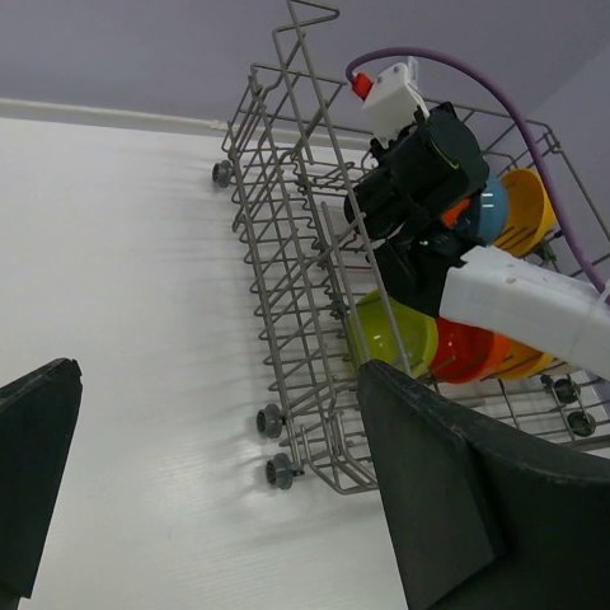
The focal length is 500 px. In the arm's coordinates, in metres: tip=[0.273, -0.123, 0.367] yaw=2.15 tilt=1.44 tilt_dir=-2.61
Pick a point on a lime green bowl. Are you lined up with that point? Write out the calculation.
Lime green bowl: pixel (418, 329)
Going straight down, the gripper lands at: (100, 527)
Gap right in the image ≈ 0.290 m
Gap up in the image ≈ 0.189 m
Image right, in the arm's axes = (cos(yaw), sin(yaw)) = (cos(2.15), sin(2.15)) = (-0.547, 0.837)
Image up, in the arm's axes = (-sin(yaw), cos(yaw)) = (-0.837, -0.547)
Move = gap right × image right + gap up × image up = 0.290 × (-0.547, 0.837) + 0.189 × (-0.837, -0.547) = (-0.317, 0.139) m
New position = tip + move = (0.273, -0.123) + (-0.317, 0.139) = (-0.044, 0.016) m
Distance to move = √((-0.317)² + 0.139²) = 0.346 m
Lined up (within 0.02 m)? 0.346 ≥ 0.02, so no
